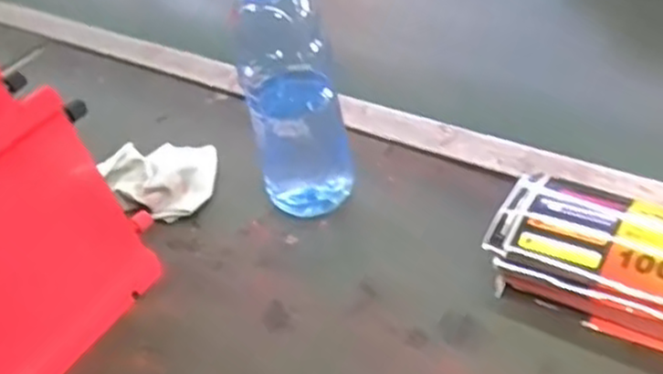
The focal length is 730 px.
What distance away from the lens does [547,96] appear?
1017 millimetres

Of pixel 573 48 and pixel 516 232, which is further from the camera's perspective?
pixel 573 48

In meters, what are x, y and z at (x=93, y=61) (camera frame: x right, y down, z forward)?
(-0.263, -0.138, 0.806)

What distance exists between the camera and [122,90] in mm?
793

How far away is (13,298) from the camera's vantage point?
47.0cm

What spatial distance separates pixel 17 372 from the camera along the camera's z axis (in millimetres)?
476

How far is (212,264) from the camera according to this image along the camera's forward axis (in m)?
0.56

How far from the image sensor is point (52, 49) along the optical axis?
0.81m

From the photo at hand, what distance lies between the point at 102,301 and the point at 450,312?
0.24 meters

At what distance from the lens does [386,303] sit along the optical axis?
50.9cm

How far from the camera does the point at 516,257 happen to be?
489 millimetres

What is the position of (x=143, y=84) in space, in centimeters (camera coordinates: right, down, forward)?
(-20.1, -10.9, 78.0)

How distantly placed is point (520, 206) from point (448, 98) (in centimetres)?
50.5

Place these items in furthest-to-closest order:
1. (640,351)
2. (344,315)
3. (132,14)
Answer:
(132,14)
(344,315)
(640,351)

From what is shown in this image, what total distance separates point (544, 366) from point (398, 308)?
0.10m

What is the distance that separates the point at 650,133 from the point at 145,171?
73.2 centimetres

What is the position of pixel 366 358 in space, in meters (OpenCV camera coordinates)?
(0.023, 0.111, 0.475)

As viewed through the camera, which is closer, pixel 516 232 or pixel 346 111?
pixel 516 232

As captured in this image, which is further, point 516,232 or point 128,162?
point 128,162

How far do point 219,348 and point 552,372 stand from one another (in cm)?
21.7

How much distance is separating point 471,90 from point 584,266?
0.55m

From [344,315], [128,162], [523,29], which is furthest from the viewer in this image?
[523,29]

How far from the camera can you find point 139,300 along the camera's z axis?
0.54 meters
